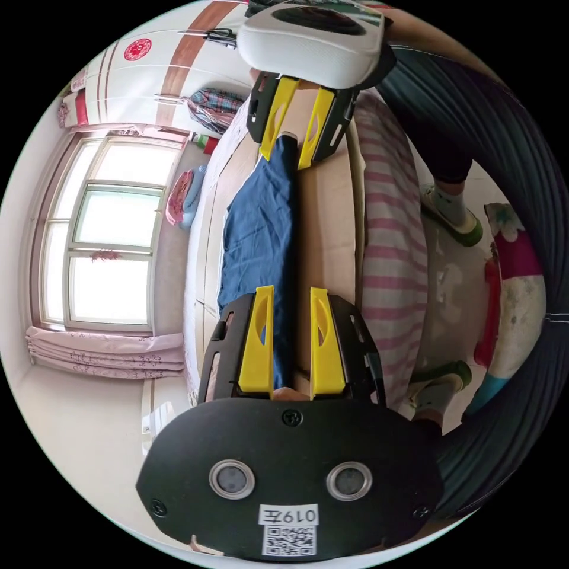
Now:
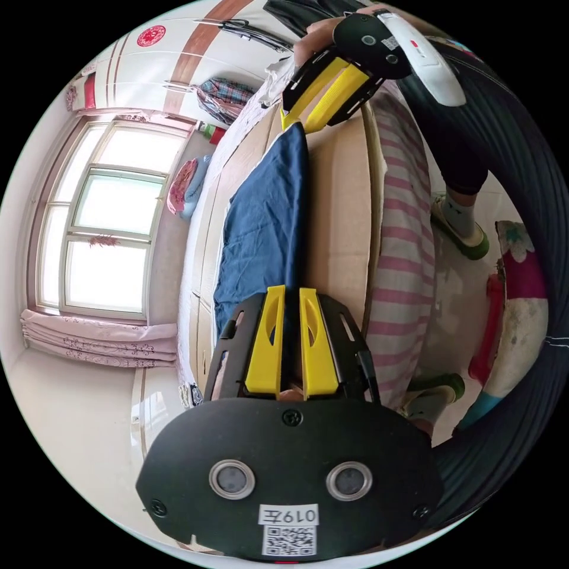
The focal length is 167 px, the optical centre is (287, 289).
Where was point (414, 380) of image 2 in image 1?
[419, 370]
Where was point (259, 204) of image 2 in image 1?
[254, 210]
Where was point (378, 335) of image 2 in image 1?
[372, 321]
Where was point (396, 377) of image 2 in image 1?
[396, 362]
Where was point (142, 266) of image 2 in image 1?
[145, 278]
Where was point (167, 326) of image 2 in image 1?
[173, 336]
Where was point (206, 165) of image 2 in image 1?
[202, 175]
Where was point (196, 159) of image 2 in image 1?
[192, 170]
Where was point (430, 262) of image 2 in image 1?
[421, 251]
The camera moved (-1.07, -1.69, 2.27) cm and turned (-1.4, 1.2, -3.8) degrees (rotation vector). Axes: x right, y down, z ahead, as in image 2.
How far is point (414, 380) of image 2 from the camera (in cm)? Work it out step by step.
Same point in image 1: (419, 370)
Lens distortion: too large to triangulate
Depth by eye ≈ 68.7 cm
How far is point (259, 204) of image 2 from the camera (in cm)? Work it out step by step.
Same point in image 1: (254, 210)
Lens distortion: too large to triangulate
Depth by eye ≈ 36.7 cm
